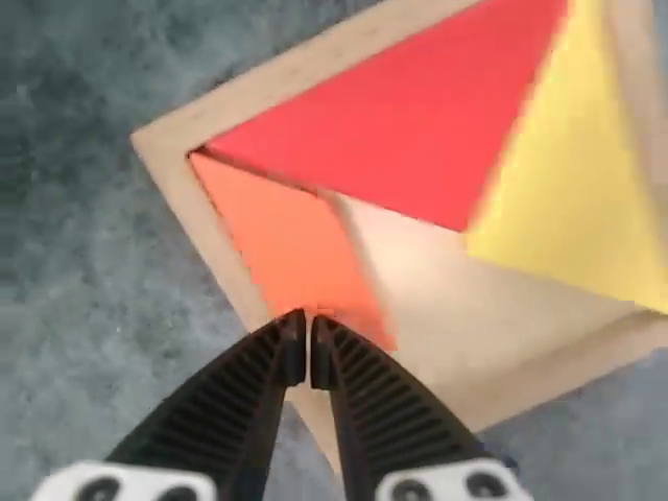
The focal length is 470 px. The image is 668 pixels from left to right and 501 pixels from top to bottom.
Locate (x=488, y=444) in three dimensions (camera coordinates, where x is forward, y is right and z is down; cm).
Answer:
(15.7, 4.8, 6.4)

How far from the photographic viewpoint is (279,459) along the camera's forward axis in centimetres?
15.0

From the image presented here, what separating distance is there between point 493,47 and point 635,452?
0.145 metres

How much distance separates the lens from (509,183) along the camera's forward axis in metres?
0.119

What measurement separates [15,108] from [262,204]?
6.3 centimetres

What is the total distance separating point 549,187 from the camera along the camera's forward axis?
12.0 centimetres

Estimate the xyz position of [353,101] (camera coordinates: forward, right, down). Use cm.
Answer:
(10.9, 0.2, -3.4)

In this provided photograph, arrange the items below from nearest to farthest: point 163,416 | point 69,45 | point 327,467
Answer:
point 163,416 → point 69,45 → point 327,467

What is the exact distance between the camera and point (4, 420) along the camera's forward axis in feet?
0.449

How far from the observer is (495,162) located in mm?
117

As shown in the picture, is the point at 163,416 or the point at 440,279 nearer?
the point at 163,416

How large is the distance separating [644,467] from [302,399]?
0.410 feet

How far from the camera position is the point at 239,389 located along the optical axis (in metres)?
0.095

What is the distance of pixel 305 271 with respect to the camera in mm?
124

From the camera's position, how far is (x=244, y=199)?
115 mm

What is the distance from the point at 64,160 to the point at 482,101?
0.103 m

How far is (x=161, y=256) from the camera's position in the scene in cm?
12.7

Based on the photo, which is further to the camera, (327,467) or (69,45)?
(327,467)

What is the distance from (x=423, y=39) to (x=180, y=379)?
0.370 ft

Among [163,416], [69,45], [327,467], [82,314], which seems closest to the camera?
[163,416]

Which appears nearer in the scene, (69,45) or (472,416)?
(69,45)

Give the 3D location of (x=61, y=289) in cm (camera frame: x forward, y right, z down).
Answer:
(12.7, -7.6, 1.0)

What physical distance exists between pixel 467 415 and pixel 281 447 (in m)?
0.059
